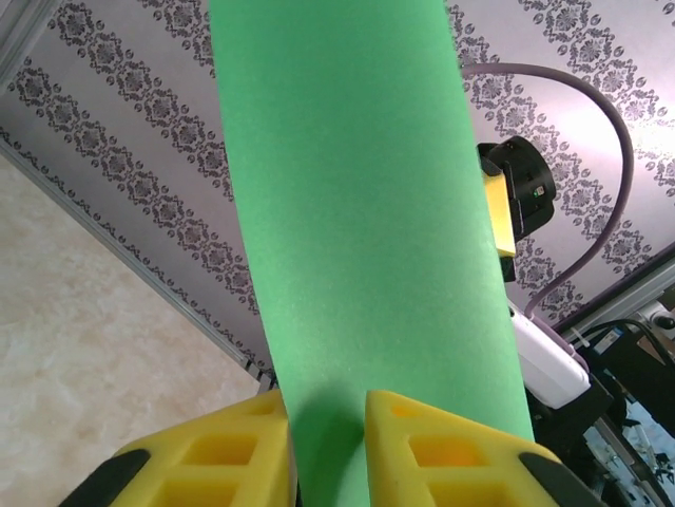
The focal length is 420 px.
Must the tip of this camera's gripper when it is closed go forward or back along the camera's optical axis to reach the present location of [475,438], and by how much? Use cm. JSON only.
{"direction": "back", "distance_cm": 2.4}

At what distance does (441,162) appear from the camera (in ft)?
0.36

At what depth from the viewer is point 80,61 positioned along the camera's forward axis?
67.1cm

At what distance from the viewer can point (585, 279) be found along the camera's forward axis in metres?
0.72

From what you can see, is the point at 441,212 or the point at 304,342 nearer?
the point at 304,342

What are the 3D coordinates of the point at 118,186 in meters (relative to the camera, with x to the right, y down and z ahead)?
(-0.377, -0.125, 0.734)

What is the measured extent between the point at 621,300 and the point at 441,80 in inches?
30.26

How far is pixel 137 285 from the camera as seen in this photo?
66.4 cm

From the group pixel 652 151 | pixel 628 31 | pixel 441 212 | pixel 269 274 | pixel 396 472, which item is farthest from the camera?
pixel 652 151

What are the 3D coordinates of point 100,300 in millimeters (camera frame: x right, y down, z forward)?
(-326, 61, 585)

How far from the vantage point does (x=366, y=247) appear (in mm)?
98

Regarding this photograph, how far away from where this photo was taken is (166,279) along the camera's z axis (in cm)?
78.3

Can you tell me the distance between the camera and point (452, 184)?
11.1cm

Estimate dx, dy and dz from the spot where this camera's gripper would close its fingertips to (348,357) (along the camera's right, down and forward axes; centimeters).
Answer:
(0.3, -1.2, 0.0)

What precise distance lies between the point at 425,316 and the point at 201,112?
26.73 inches

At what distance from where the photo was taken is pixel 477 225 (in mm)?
114

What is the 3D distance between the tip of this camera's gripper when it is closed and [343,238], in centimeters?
3.9

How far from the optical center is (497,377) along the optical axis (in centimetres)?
11.4

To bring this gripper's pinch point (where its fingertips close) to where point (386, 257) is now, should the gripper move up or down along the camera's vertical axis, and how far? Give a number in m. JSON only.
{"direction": "up", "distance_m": 0.034}

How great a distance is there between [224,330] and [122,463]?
2.568 feet

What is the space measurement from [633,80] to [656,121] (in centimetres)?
7.6

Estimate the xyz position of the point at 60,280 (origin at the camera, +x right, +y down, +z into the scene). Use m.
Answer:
(-0.366, 0.032, 0.557)

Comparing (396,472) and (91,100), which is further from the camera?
(91,100)

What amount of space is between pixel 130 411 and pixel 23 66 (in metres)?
0.59

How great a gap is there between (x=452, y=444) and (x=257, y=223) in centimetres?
5.6

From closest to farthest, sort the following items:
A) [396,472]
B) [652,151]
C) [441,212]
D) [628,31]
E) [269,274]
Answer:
[396,472]
[269,274]
[441,212]
[628,31]
[652,151]

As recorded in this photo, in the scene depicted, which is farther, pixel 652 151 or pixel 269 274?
pixel 652 151
